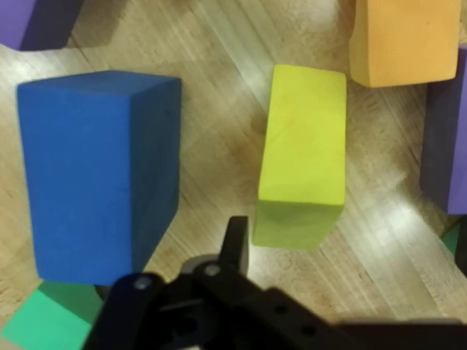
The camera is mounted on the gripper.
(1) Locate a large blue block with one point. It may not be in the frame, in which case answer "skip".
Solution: (84,177)
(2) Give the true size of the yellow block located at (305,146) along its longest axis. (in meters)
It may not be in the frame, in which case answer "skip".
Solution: 0.098
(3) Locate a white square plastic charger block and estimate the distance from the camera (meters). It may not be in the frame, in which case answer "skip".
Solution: skip
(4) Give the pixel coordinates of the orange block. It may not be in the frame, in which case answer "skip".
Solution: (408,47)
